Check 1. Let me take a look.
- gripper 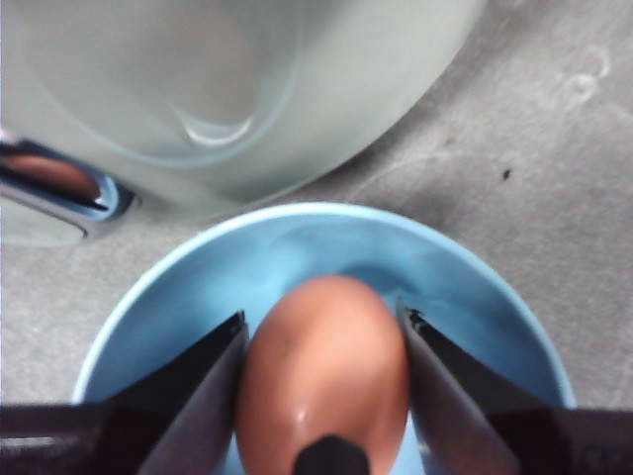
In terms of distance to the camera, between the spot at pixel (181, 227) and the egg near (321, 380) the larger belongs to the spot at pixel (181, 227).
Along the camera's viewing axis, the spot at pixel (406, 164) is 17.1 cm out.
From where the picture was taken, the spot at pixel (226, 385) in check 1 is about 10.4 cm away.
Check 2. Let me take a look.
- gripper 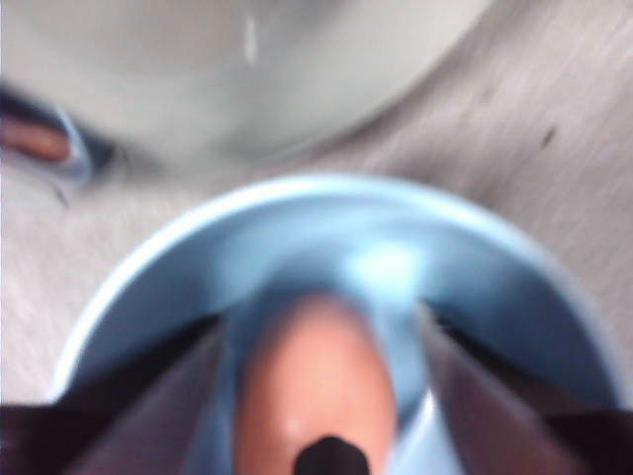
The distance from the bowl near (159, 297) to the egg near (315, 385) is 4.2 cm.
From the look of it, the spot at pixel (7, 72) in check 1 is 9.5 cm from the camera.
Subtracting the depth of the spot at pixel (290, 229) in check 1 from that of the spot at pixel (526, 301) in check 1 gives 4.5 cm.
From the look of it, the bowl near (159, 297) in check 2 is 10.5 cm from the camera.
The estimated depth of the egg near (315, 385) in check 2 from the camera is 10.5 cm.
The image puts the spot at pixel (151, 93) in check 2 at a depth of 15.1 cm.
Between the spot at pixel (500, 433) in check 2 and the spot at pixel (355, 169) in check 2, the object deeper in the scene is the spot at pixel (355, 169) in check 2.
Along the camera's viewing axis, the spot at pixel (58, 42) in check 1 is 10.7 cm out.
